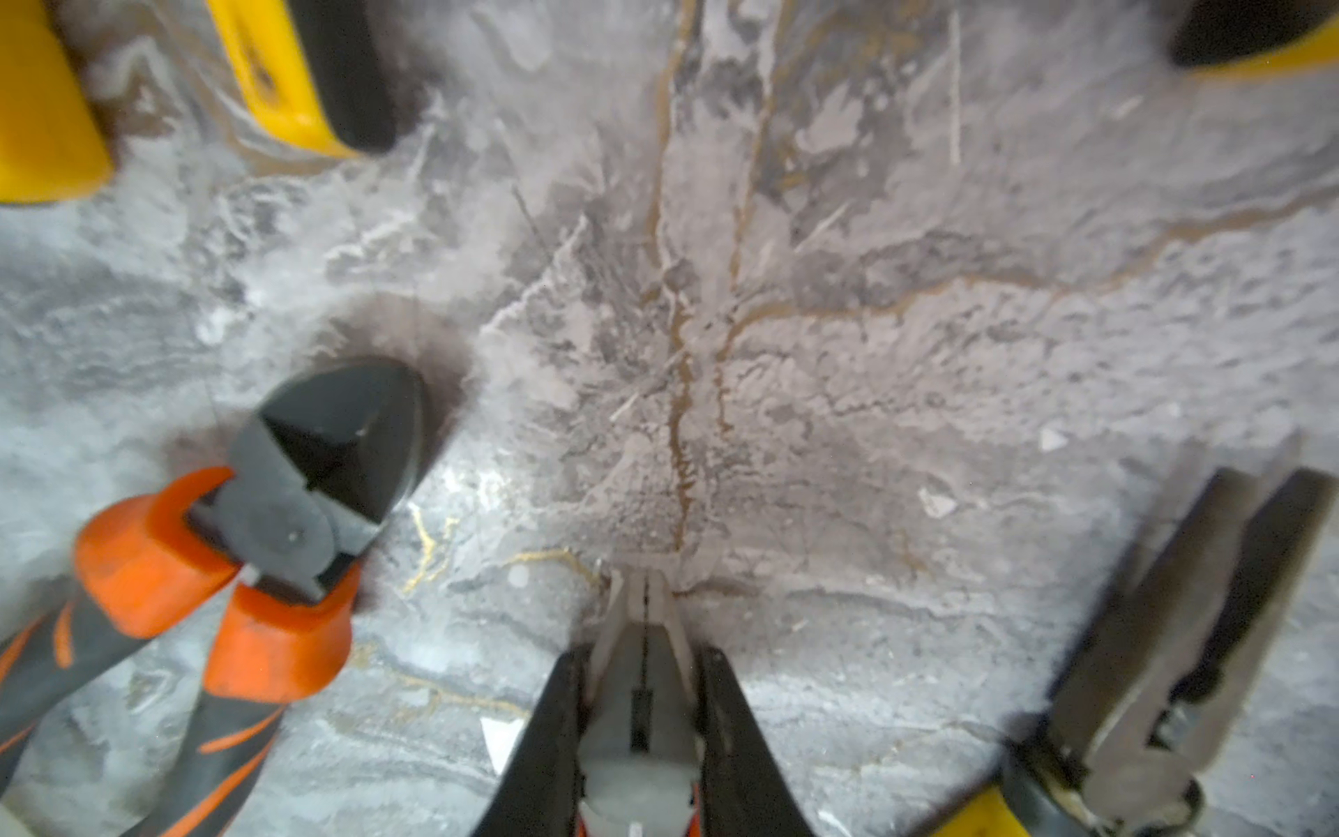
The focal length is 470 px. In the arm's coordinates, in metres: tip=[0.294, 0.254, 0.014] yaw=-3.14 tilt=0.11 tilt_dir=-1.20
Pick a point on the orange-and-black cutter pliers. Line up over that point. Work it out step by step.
Orange-and-black cutter pliers: at (286, 515)
Spot straight below the gripper: (647, 680)
Error right in the image ≈ -0.054 m
Error up in the image ≈ 0.042 m
Image right, in the arm's axes = (cos(yaw), sin(yaw)) = (cos(-3.14), sin(-3.14)) = (-1.000, -0.002)
Image up, in the arm's axes = (-sin(yaw), cos(yaw)) = (0.002, -1.000)
Move = error right * image right + error up * image up = -0.054 * (-1.000, -0.002) + 0.042 * (0.002, -1.000) = (0.054, -0.042) m
New position = tip + move = (0.294, 0.254) + (0.054, -0.042) = (0.348, 0.212) m
Distance to move = sqrt(0.054^2 + (-0.042)^2) = 0.068 m
Lined up before the move (within 0.02 m)? 0.068 >= 0.02, so no
